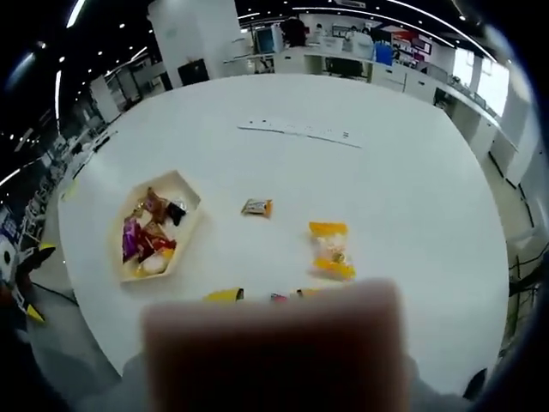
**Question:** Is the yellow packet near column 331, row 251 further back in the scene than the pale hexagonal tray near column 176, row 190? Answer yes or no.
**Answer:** no

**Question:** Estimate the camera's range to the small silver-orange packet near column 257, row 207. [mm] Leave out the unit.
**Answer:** 246

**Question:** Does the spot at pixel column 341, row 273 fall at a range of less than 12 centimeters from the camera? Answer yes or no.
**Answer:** no

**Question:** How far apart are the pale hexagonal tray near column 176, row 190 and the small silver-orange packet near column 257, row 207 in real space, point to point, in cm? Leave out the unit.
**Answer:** 15.9

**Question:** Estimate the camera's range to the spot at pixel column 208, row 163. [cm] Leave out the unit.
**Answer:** 33.9

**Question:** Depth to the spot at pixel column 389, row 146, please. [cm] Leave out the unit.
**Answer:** 31.2

